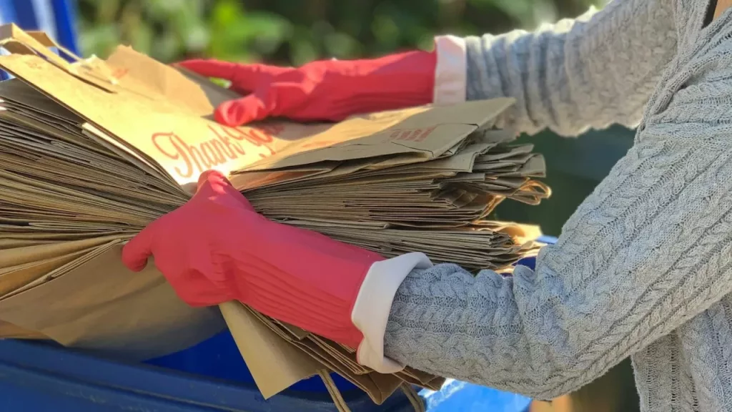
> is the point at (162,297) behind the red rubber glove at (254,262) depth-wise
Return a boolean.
true
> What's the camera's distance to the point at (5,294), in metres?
1.213 metres
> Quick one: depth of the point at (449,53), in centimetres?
150.3 centimetres
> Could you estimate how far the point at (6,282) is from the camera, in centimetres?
121.3 centimetres
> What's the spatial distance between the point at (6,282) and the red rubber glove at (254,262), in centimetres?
30.6 centimetres
